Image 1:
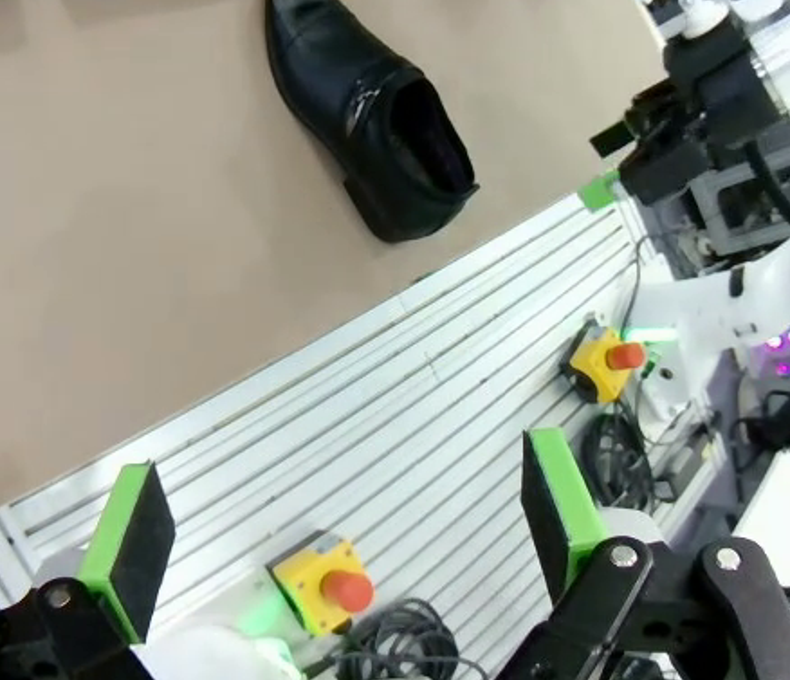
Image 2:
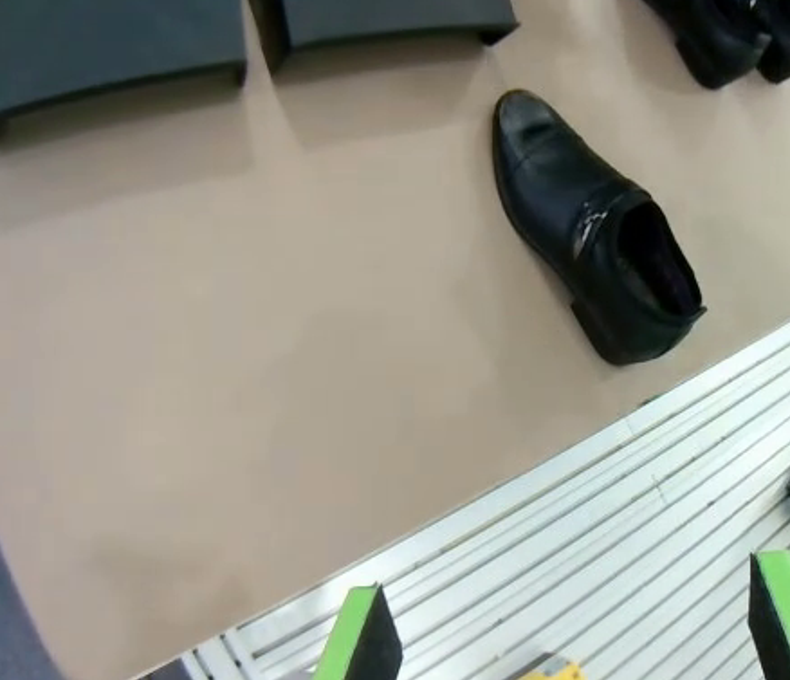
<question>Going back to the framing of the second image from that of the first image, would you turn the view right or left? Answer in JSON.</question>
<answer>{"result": "left"}</answer>
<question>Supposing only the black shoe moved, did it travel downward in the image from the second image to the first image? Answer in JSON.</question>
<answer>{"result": "no"}</answer>
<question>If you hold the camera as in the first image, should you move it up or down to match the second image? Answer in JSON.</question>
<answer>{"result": "up"}</answer>
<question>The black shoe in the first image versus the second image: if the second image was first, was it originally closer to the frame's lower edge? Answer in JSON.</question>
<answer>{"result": "yes"}</answer>
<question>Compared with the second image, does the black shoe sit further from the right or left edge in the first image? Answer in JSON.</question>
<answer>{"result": "right"}</answer>
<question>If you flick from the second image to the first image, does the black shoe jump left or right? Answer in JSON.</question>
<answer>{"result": "left"}</answer>
